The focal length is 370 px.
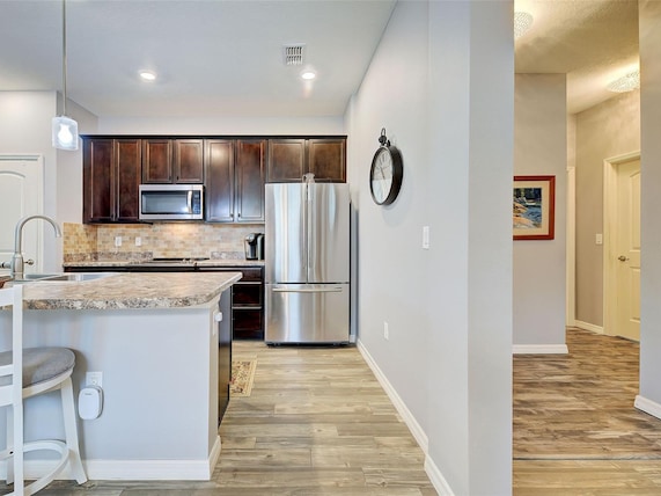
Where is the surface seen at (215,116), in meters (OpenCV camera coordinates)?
(-1.45, -1.67, 4.65)

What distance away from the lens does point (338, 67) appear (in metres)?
3.35

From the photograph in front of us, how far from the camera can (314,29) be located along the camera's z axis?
2763mm

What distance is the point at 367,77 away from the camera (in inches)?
132

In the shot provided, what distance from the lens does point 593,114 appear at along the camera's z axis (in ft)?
14.8

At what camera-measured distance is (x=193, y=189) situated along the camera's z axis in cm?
445

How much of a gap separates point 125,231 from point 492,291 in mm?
4743

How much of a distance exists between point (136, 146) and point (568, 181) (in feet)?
18.2

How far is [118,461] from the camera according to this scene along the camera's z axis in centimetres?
173

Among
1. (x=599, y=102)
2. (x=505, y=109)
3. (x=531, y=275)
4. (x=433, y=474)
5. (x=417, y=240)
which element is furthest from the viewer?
(x=599, y=102)

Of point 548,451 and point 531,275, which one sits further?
point 531,275

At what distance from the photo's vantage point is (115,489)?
65.2 inches

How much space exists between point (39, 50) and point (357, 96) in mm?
2850

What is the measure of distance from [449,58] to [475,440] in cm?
152

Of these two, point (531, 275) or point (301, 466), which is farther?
point (531, 275)

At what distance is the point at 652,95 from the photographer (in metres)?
2.40

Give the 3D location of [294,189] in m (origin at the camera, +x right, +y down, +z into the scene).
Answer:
(-0.38, -0.62, 3.91)

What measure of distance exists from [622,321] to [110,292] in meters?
5.16

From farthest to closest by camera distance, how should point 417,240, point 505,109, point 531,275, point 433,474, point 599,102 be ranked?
point 599,102 > point 531,275 > point 417,240 > point 433,474 > point 505,109

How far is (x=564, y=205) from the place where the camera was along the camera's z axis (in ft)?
12.2

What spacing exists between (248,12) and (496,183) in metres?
2.19

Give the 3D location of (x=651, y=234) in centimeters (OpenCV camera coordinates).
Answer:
(213, -9, 242)

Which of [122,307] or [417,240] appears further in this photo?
[417,240]
